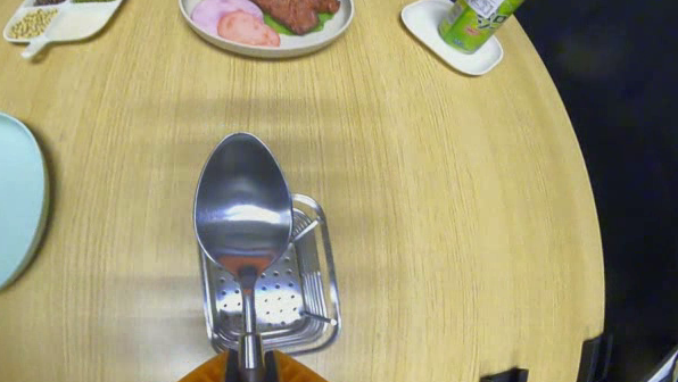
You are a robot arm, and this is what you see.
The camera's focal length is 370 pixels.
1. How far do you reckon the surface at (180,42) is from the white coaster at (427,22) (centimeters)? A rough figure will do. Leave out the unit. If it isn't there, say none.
32
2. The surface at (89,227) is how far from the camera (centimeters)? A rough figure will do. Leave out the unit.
26
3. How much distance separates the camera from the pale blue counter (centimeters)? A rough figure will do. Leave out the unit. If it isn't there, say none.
none
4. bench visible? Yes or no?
Yes
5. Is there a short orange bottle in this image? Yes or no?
No
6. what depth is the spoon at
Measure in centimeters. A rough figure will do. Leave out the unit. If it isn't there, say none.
14
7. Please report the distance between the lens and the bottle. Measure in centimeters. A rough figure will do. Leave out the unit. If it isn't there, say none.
35
